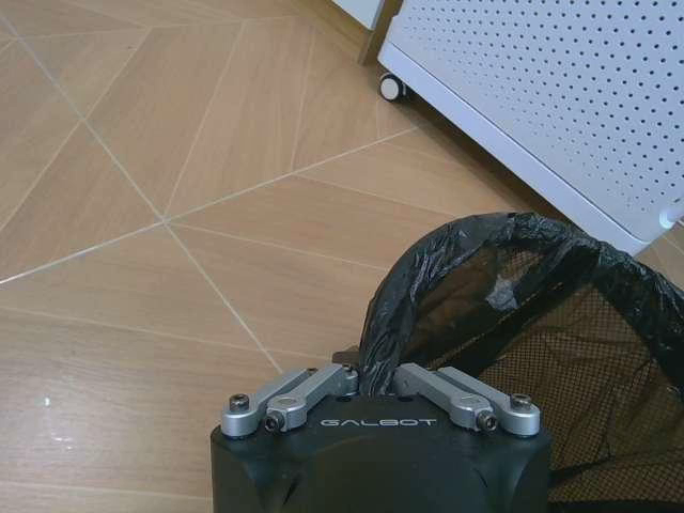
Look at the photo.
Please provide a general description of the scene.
The view looks down at a light brown floor with a pattern of pale lines. A black gripper with silver fingers is at the bottom, beside a mesh bin lined with a black plastic bag. A white perforated object stands at the upper right.
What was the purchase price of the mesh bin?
The photo cannot show its price.
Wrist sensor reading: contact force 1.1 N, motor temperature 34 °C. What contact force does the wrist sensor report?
1.1 N
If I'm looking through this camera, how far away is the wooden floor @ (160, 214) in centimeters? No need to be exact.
51 cm
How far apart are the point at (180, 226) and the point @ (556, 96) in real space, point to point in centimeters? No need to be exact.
55 cm
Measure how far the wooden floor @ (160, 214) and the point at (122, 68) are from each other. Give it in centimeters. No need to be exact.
30 cm
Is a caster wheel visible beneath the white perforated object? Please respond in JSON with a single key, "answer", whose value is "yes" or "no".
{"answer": "yes"}
